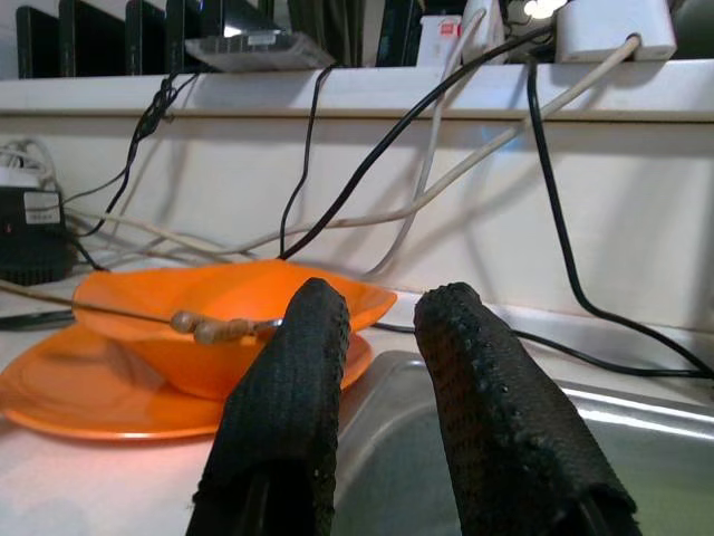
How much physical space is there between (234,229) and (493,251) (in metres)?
0.274

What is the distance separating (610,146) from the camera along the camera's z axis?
14.14 inches

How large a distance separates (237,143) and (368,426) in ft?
1.126

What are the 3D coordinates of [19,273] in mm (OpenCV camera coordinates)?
(-372, 9, 487)

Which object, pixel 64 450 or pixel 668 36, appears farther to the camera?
pixel 668 36

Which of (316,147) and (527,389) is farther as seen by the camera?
(316,147)

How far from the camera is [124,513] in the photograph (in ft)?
0.595

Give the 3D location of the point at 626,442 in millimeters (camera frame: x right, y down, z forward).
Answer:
(178, 118, 292)

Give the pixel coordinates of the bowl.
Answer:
[224,302]

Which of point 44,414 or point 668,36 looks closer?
point 44,414

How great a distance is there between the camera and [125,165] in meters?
0.538

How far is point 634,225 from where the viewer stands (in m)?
0.366

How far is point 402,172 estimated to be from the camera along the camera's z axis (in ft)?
1.409

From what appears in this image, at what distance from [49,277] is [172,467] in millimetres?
420

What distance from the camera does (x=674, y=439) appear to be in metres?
0.286

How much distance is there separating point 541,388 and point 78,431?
0.220m

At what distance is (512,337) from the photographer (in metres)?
0.080

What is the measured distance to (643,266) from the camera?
1.207ft
